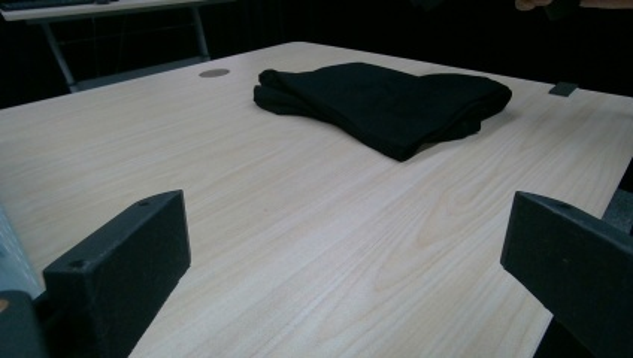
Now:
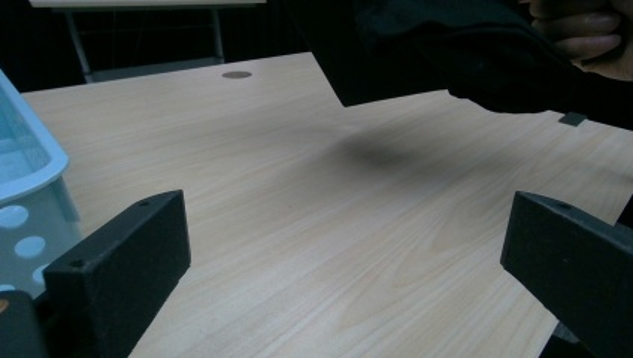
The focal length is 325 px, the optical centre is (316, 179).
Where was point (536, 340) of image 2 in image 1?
[530, 338]
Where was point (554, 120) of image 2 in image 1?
[544, 91]
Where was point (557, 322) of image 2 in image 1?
[553, 317]
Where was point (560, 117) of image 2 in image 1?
[550, 88]
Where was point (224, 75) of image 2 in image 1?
[201, 74]
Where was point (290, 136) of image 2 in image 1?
[267, 133]
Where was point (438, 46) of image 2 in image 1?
moved
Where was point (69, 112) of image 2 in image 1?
[38, 128]
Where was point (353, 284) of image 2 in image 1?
[331, 290]
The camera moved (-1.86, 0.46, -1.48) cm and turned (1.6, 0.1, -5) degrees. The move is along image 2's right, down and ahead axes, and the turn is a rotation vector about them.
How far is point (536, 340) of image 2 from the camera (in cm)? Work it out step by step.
In image 1: (530, 338)
Lens distortion: small
With the camera's turn undone = (530, 338) rotated by (-1.6, -0.1, 5) degrees = (517, 368)
Shift in y = 368 - 340 = 28 px
Pixels from centre = 368 - 179 = 189 px
Depth = (focal length * move down - pixels from centre * move ahead) / shift = (325 * 0.46 - 189 * (-1.48)) / 28 = (149.5 - (-279.72)) / 28 = 429.22 / 28 = 15.3 cm
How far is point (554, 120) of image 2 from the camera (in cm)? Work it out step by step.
In image 1: (544, 91)
Lens distortion: small
With the camera's turn undone = (544, 91) rotated by (-1.6, -0.1, 5) degrees = (548, 121)
Shift in x = 548 - 554 = -6 px, too small to triangulate
Depth by eye ~ 40.6 cm
